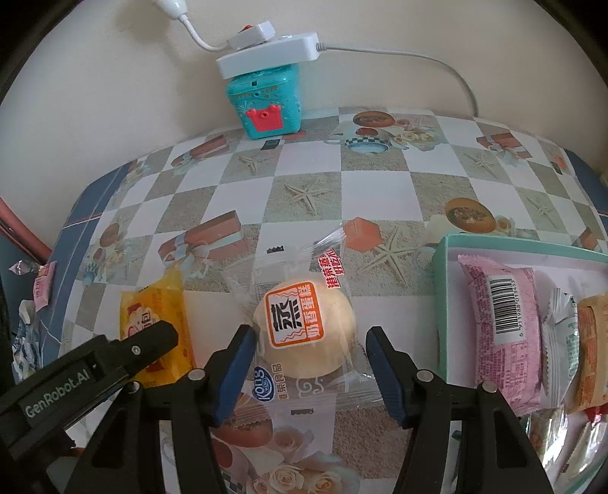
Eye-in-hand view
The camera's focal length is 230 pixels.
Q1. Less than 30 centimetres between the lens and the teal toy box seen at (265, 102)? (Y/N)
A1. Y

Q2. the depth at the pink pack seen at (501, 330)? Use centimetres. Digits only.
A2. 9.2

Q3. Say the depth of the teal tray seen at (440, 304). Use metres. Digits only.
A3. 0.122

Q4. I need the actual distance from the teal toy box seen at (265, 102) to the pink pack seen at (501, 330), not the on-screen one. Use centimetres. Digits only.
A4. 29.4

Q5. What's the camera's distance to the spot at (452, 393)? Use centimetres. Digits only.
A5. 6.4

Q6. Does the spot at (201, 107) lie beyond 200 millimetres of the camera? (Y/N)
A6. Y

